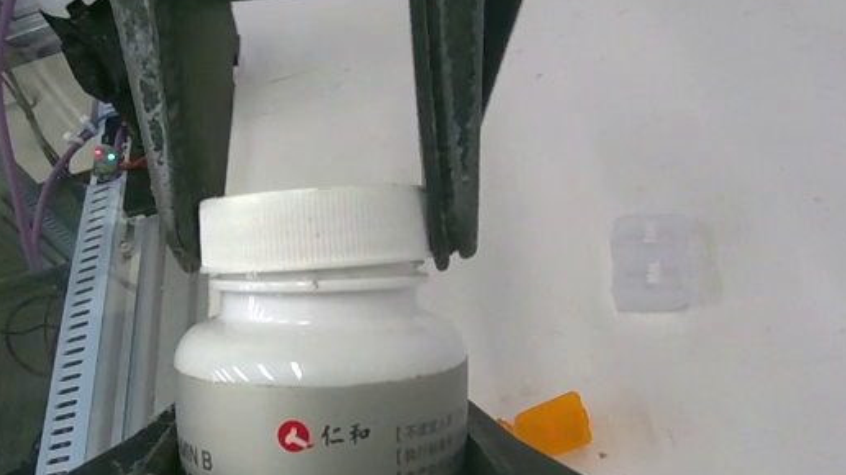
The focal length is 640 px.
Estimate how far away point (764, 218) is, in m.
0.383
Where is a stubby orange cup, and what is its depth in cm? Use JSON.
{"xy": [548, 421], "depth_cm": 32.3}
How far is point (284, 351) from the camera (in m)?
0.091
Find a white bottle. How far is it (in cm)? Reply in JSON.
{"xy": [323, 470], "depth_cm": 9.0}
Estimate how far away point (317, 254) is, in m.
0.090
